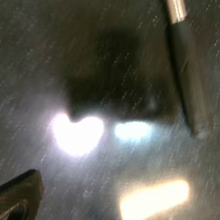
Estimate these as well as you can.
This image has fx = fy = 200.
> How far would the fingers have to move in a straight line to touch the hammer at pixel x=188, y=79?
2.8 inches
